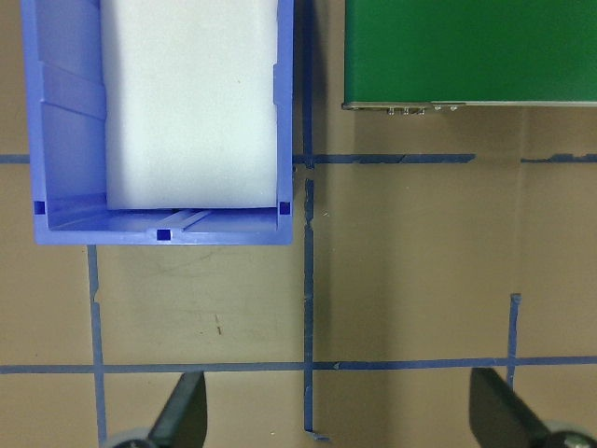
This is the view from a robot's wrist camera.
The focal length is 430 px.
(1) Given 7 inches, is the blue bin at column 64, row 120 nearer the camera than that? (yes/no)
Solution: No
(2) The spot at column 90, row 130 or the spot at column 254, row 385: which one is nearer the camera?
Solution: The spot at column 90, row 130
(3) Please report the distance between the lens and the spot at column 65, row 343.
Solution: 19.2 inches
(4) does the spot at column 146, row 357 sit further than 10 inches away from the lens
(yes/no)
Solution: Yes
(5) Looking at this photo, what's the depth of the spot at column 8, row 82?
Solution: 17.7 inches
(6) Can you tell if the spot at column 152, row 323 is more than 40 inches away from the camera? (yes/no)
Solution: No
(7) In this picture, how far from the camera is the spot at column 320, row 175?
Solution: 18.5 inches
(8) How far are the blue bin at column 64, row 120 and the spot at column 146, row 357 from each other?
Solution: 10.8 inches
